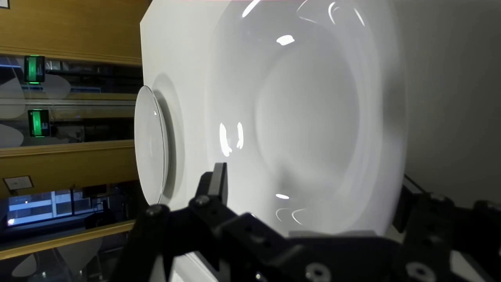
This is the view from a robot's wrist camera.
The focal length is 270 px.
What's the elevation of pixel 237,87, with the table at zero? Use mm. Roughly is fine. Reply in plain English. Its height is 20 mm.
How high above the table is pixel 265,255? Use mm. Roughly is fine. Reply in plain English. It's 114 mm up.
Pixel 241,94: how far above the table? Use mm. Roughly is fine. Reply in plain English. Its height is 16 mm.
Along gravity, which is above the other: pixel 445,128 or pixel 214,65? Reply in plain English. Pixel 214,65 is higher.
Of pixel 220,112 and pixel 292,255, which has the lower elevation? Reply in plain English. It's pixel 220,112.
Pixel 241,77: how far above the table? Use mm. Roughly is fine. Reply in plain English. Its height is 19 mm.
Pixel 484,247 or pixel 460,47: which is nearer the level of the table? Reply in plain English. Pixel 460,47 is lower.
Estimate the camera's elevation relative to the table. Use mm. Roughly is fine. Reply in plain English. The camera is at 159 mm.
